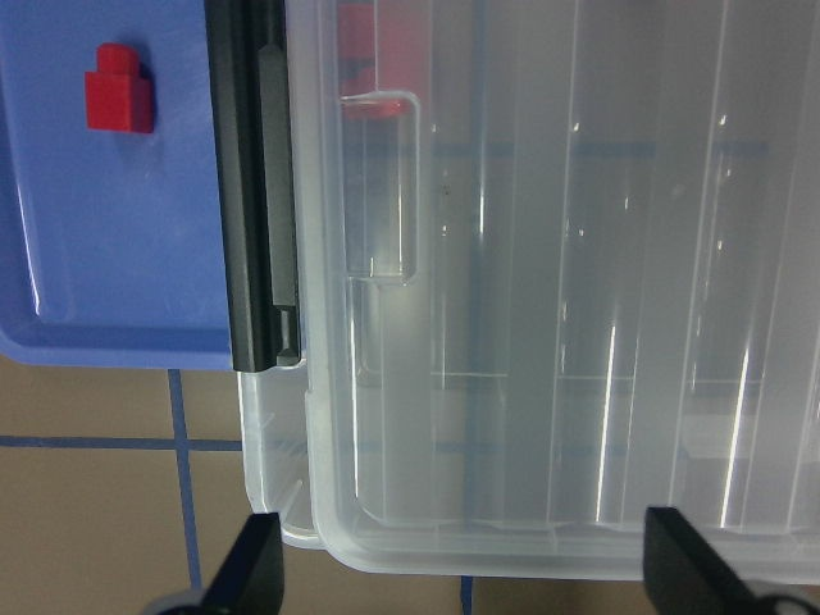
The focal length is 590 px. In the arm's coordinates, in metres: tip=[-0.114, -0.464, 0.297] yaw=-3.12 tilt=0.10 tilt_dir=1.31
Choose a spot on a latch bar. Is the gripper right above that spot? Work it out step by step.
Latch bar: at (251, 191)
Where the gripper would land: (443, 301)
Error right in the image ~ -0.088 m
Error up in the image ~ 0.087 m
Image right, in the arm's axes = (cos(yaw), sin(yaw)) = (cos(-3.12), sin(-3.12)) = (-1.000, -0.022)
Image up, in the arm's axes = (-sin(yaw), cos(yaw)) = (0.022, -1.000)
Move = error right * image right + error up * image up = -0.088 * (-1.000, -0.022) + 0.087 * (0.022, -1.000) = (0.090, -0.085) m
New position = tip + move = (-0.114, -0.464) + (0.090, -0.085) = (-0.024, -0.549) m
Length of the move = sqrt(0.090**2 + (-0.085)**2) = 0.124 m
Lined up (within 0.02 m)? 0.124 >= 0.02, so no
